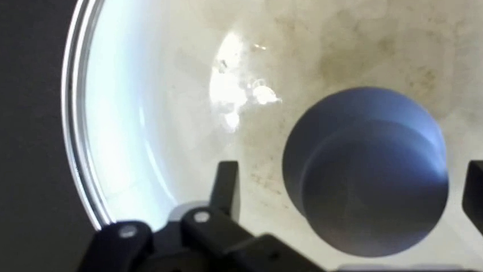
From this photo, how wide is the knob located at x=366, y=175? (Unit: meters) 0.060 metres
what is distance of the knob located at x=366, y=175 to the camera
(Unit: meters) 0.145 metres
